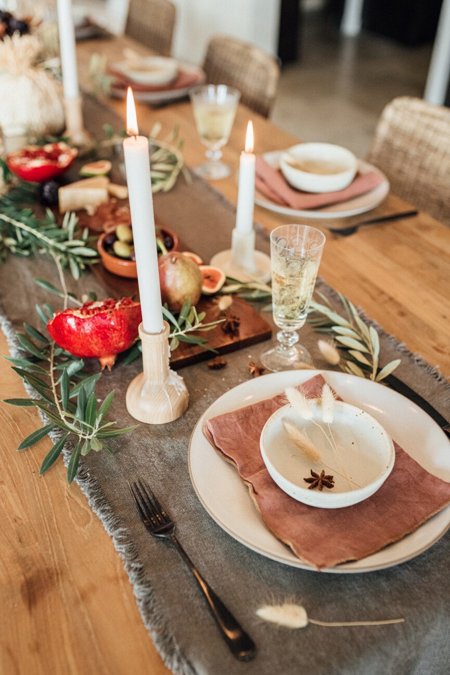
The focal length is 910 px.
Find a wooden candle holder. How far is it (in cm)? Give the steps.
Position in the image: (156, 383)
Edge pixels: (157, 423), (164, 321)
Size in the image = √((164 − 157)² + (423 − 321)²) = 102 px
True size ≈ 11.5 cm
Distance from the camera = focal length × true size / size in the image = 910 × 11.5 / 102 = 102.6 cm
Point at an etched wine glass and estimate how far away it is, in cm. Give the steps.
Position in the image: (292, 291)
Edge pixels: (282, 369), (298, 224)
Size in the image = √((298 − 282)² + (369 − 224)²) = 146 px
True size ≈ 17.3 cm
Distance from the camera = focal length × true size / size in the image = 910 × 17.3 / 146 = 107.8 cm
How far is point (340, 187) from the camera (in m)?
1.46
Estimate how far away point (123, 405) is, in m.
1.06
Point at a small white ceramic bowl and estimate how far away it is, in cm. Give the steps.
Position in the image: (351, 448)
Edge pixels: (260, 451), (395, 459)
Size in the image = √((395 − 260)² + (459 − 451)²) = 135 px
True size ≈ 13.8 cm
Distance from the camera = focal length × true size / size in the image = 910 × 13.8 / 135 = 93.0 cm
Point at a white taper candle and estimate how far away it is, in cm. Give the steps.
Position in the image: (142, 221)
Edge pixels: (130, 90), (154, 330)
Size in the image = √((154 − 130)² + (330 − 90)²) = 241 px
True size ≈ 24.3 cm
Distance from the camera = focal length × true size / size in the image = 910 × 24.3 / 241 = 91.8 cm
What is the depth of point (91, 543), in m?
0.92
